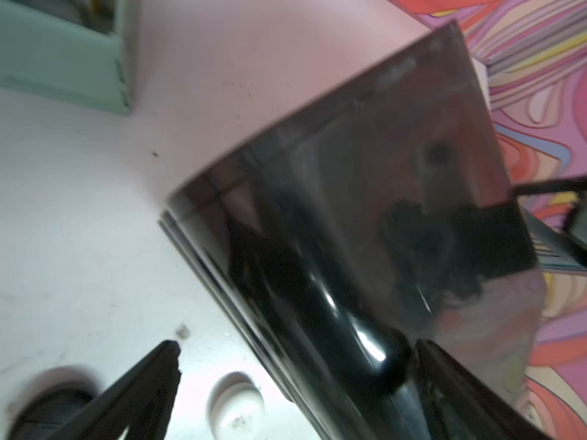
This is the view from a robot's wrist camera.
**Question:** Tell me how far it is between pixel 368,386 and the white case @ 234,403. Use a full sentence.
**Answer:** The straight-line distance between pixel 368,386 and the white case @ 234,403 is 18.1 centimeters.

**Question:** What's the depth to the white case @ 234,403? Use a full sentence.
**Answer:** From where the picture was taken, the white case @ 234,403 is about 22.2 centimeters away.

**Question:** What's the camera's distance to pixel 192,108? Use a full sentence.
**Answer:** The camera sees pixel 192,108 at a depth of 23.8 centimeters.

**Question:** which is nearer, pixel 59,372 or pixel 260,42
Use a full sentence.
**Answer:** In the depth comparison of pixel 59,372 and pixel 260,42, the closer one is pixel 59,372.

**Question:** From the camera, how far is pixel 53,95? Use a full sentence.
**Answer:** The depth at pixel 53,95 is 18.3 centimeters.

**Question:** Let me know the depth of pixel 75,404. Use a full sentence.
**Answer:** The distance from the camera to pixel 75,404 comes out to 17.0 centimeters.

